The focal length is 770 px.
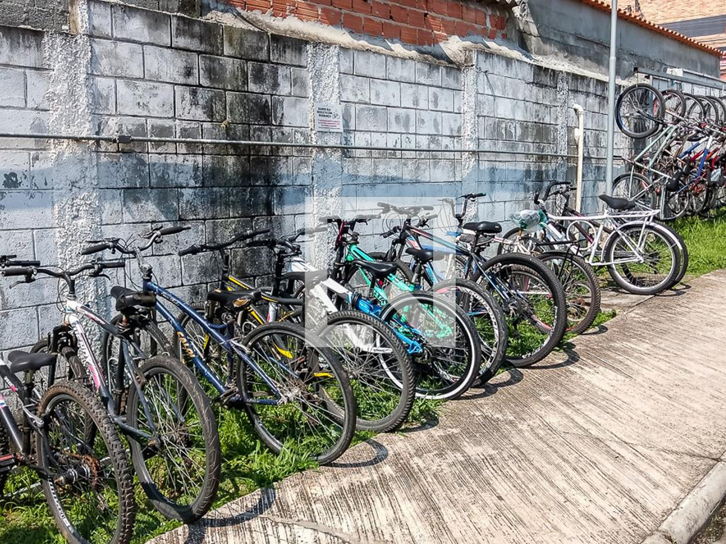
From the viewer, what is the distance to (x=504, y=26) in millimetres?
9681

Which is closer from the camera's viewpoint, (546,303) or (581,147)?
(546,303)

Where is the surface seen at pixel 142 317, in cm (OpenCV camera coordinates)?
(-117, 24, 411)

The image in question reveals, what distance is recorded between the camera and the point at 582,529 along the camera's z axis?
3647 mm

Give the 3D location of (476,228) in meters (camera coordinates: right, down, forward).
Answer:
(0.90, -0.34, 6.09)

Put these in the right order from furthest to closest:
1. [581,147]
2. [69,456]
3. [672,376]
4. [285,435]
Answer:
[581,147], [672,376], [285,435], [69,456]

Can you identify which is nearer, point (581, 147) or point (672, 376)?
point (672, 376)

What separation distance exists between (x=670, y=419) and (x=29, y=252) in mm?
4180

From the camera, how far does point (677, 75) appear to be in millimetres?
12567

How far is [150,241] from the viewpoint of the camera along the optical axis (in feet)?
15.9

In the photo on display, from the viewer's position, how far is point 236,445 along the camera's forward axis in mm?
4632

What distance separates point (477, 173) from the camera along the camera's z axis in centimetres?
821

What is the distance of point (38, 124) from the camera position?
4745 millimetres

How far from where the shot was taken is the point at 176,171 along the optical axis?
5.45m

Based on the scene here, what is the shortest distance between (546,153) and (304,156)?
4.19m

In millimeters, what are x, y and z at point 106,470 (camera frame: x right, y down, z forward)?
(-1158, 898, 3505)

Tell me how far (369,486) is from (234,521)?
2.48ft

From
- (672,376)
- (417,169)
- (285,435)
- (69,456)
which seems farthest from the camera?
(417,169)

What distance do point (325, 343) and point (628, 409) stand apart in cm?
220

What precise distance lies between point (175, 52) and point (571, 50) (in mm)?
7391

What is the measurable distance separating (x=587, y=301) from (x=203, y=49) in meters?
3.82

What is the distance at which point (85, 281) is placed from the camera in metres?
5.07
